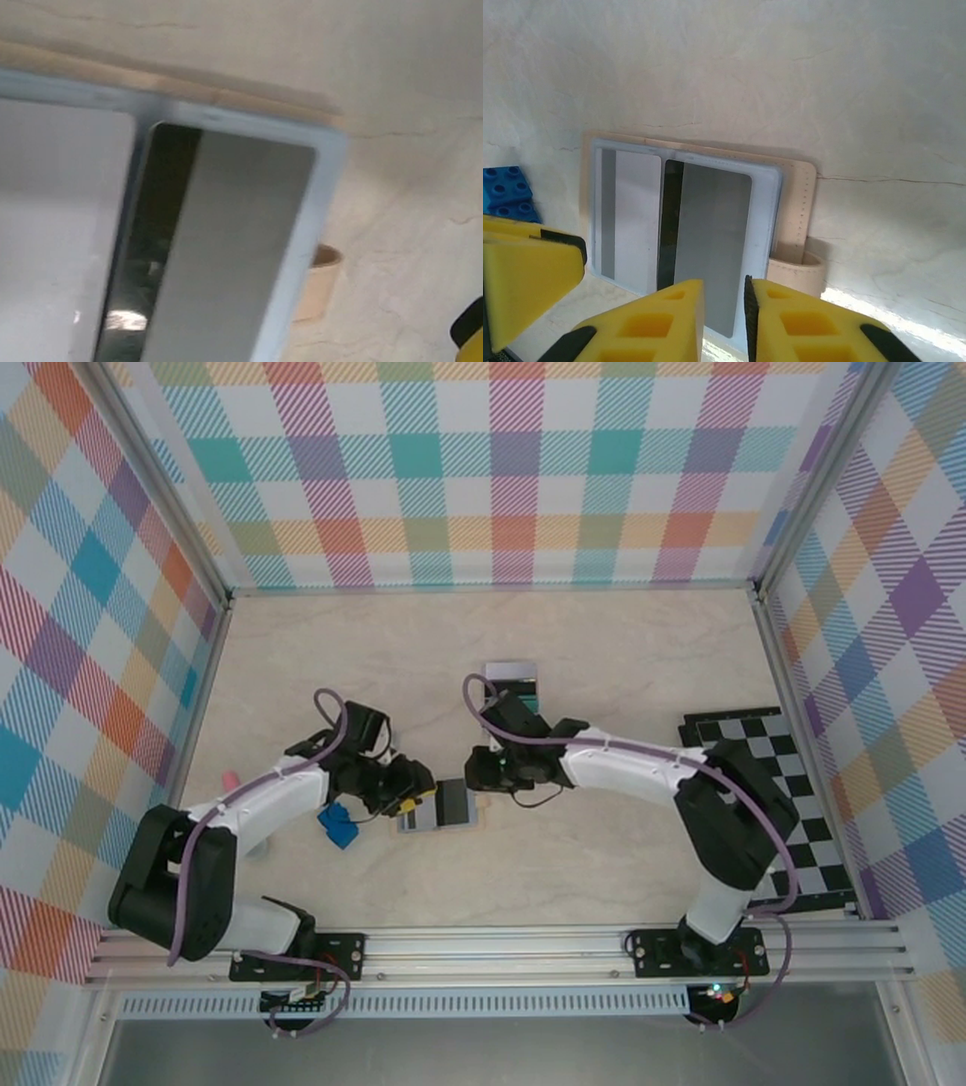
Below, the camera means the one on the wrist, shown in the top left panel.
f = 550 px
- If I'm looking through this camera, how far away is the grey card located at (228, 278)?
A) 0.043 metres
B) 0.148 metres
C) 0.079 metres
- B
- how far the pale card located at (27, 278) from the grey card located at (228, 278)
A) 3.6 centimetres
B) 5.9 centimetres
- B
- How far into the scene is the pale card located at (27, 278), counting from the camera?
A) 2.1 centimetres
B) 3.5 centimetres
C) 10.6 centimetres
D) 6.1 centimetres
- C
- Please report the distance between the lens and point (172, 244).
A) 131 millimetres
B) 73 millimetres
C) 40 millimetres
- A
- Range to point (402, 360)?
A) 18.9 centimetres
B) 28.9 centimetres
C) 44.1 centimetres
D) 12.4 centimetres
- B
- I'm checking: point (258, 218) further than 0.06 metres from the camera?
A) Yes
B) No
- A
